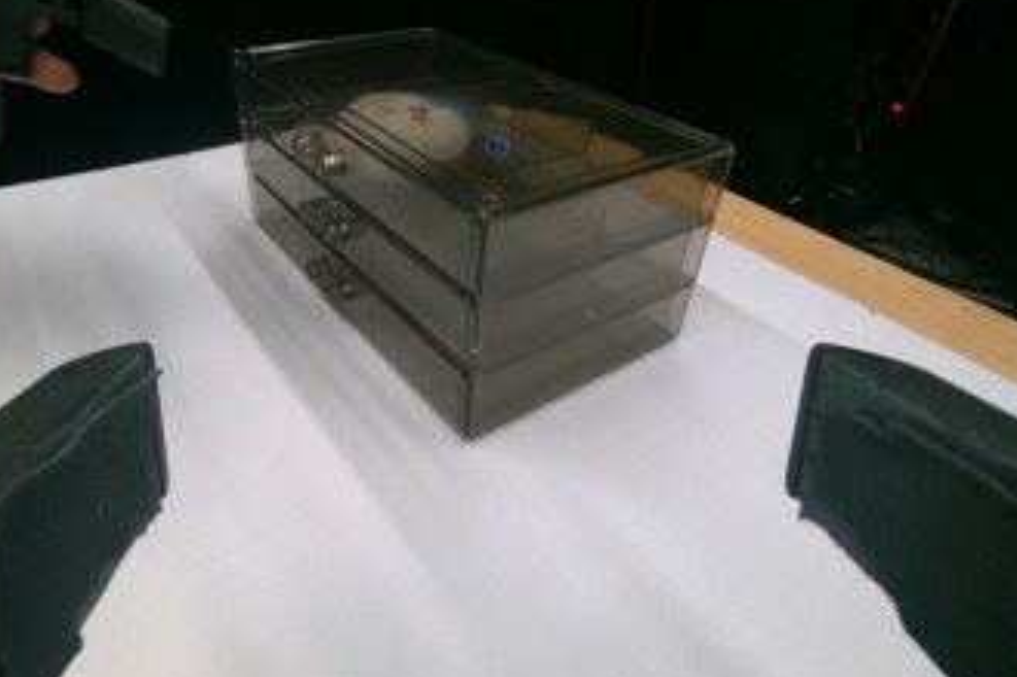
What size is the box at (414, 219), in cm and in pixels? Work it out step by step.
True size ~ 25.8 cm
Opposite edges: (245, 155), (681, 321)
Size in the image = sqrt((681 - 245)**2 + (321 - 155)**2) = 467 px
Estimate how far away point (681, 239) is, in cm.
29.2
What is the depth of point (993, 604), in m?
0.065
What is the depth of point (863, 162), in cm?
173.9
